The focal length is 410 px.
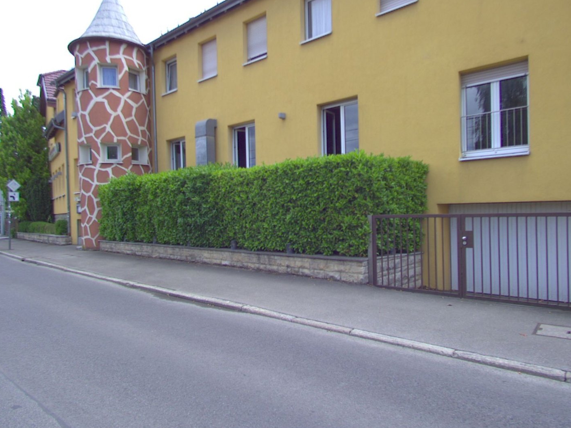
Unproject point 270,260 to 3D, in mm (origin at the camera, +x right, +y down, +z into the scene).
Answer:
(-354, 1063, 9465)

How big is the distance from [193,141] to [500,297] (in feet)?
37.1

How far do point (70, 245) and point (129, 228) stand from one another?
7316mm

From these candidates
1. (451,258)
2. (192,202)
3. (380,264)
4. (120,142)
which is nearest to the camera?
(380,264)

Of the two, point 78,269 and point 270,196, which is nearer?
point 270,196

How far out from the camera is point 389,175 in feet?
27.0

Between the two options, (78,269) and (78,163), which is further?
(78,163)

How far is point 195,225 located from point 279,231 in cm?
308

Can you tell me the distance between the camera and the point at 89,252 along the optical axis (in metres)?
15.9

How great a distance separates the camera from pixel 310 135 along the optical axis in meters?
11.9

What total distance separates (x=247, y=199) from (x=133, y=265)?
4.58 m

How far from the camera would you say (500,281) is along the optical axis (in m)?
9.34

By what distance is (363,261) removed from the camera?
7.93 meters

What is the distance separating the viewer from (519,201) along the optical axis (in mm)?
8560

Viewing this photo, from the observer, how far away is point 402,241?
9.05 meters

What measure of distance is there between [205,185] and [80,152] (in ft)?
27.2

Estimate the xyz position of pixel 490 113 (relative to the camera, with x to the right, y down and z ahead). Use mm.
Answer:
(4484, -2130, 9071)

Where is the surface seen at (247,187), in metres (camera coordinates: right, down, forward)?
(-0.95, -0.64, 10.04)

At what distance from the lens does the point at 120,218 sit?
46.1ft

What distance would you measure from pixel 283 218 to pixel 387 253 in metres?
2.40

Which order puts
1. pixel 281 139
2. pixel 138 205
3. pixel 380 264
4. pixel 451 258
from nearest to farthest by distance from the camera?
pixel 380 264 < pixel 451 258 < pixel 281 139 < pixel 138 205

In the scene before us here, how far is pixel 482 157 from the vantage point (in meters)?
9.20

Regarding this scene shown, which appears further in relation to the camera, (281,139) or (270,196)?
(281,139)
